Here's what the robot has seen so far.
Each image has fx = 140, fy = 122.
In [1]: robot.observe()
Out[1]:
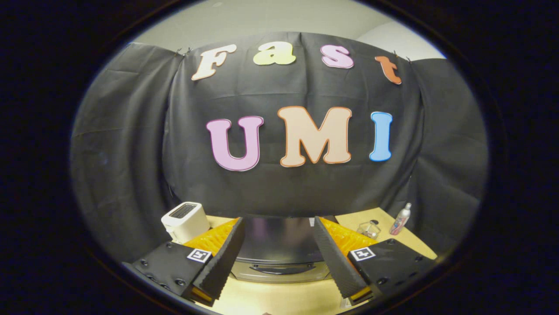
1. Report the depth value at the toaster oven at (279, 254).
0.279 m
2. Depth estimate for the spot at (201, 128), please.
0.653 m
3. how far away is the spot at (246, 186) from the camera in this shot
0.720 m
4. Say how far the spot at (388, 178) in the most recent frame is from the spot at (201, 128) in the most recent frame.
1.121 m
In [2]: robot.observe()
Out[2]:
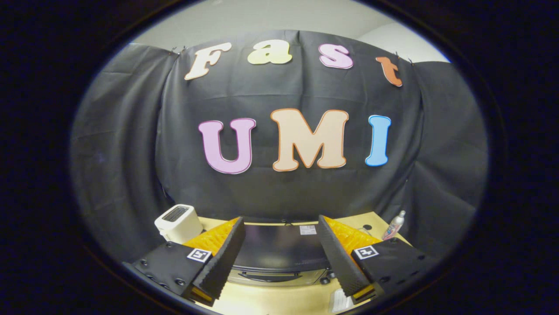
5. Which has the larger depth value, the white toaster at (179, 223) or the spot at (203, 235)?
the white toaster at (179, 223)
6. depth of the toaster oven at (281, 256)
0.284 m
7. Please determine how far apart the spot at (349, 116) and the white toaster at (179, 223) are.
0.923 m
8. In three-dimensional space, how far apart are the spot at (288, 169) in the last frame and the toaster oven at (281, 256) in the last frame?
0.447 m
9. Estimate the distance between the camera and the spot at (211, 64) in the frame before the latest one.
0.571 m
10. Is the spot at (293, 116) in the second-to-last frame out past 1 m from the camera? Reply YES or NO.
NO
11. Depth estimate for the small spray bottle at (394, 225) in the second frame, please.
0.422 m
